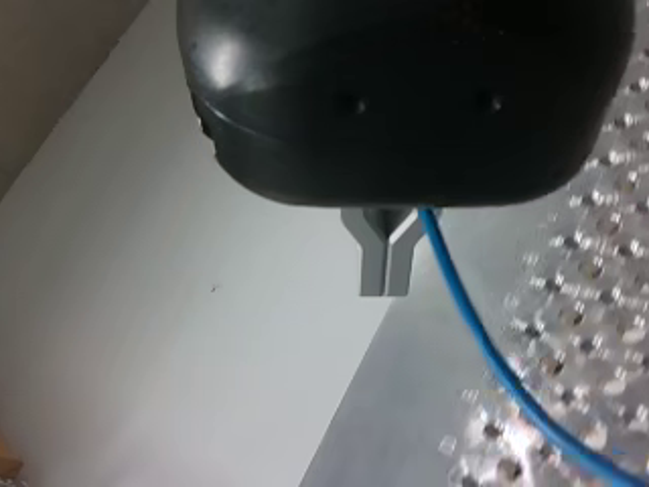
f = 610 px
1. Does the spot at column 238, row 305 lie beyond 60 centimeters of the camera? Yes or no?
yes
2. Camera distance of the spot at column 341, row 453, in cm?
23.7 centimeters
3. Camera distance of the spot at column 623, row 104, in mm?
259 millimeters
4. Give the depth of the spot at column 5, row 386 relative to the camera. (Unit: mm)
1521 millimeters
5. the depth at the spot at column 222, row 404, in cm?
116.6 centimeters
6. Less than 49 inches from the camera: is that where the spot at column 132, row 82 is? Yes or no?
no
